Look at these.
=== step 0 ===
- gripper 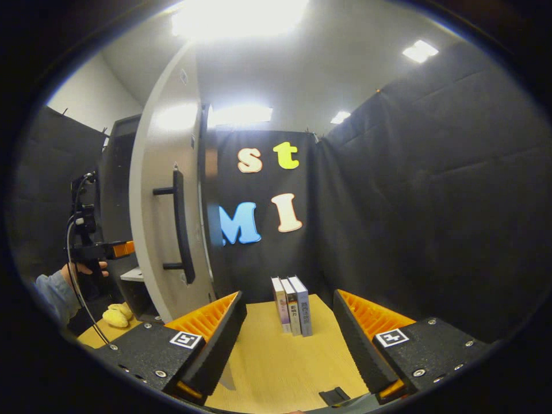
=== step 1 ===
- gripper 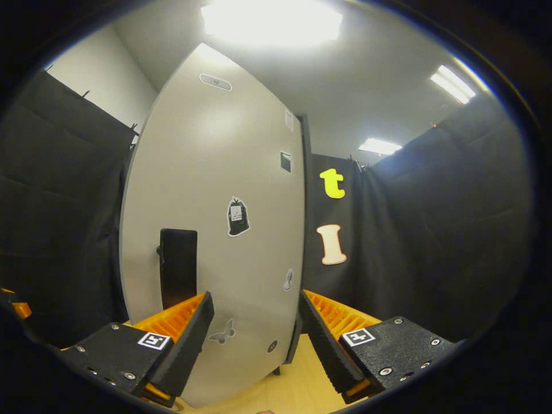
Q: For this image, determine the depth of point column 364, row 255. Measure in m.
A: 1.080
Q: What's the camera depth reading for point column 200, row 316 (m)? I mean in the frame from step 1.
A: 0.104
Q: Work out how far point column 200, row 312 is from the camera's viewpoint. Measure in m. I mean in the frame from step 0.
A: 0.102
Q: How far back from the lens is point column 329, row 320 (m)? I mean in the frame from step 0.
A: 0.537
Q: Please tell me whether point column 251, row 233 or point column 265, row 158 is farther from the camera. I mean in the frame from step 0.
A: point column 265, row 158
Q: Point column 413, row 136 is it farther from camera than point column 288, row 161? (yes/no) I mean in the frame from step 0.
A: No.
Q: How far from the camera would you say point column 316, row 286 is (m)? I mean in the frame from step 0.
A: 1.110
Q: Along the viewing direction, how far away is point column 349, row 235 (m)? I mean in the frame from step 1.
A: 1.189
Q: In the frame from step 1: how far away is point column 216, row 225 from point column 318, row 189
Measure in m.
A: 1.217
